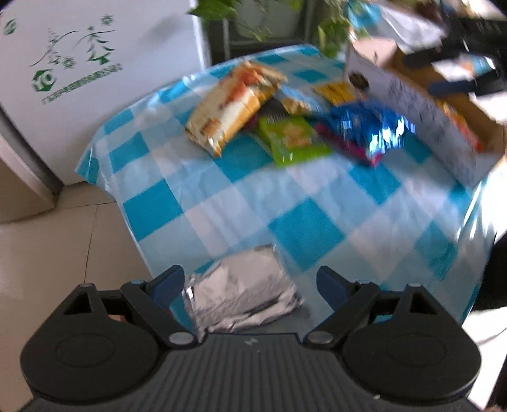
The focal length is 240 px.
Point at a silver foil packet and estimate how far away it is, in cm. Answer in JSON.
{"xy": [240, 288], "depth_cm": 16.5}
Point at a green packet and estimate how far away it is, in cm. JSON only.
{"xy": [291, 139], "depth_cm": 25.3}
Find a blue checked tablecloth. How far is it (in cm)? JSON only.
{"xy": [304, 203], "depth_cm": 22.9}
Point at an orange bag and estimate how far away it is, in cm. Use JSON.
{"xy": [234, 104], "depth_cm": 22.6}
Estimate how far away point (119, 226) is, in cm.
55.1
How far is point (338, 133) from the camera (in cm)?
23.6
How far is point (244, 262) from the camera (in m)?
0.176
